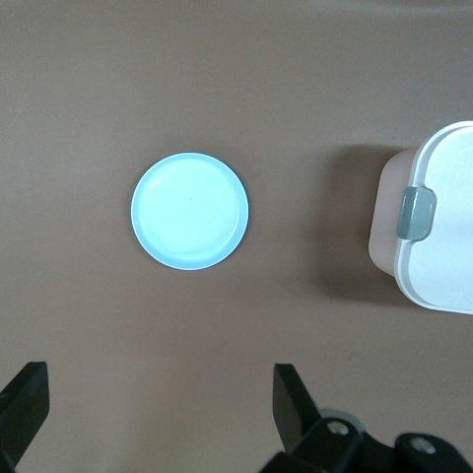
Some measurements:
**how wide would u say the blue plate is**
18.6 centimeters

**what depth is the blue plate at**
61.5 centimeters

